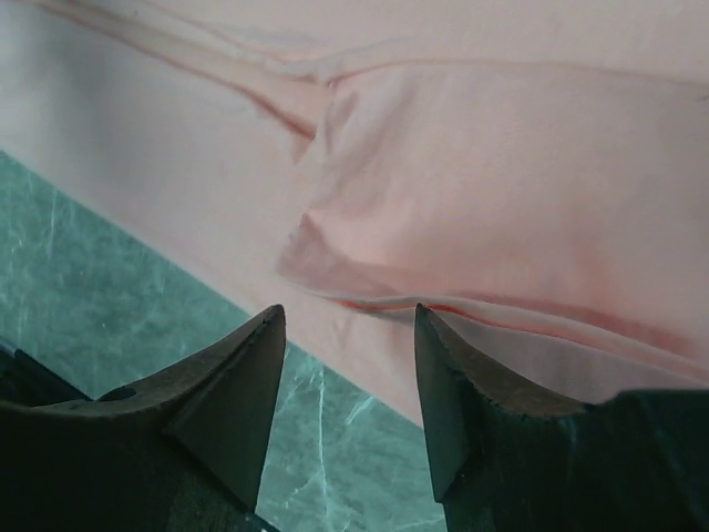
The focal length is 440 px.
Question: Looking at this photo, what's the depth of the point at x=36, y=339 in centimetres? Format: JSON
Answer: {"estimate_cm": 40.2}

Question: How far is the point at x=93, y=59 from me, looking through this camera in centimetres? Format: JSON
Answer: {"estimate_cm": 27.0}

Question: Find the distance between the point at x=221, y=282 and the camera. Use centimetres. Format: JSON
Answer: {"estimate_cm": 25.4}

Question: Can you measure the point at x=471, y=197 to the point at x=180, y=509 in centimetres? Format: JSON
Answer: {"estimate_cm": 13.9}

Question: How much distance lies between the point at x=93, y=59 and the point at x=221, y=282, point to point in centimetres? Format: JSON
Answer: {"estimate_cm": 16.4}

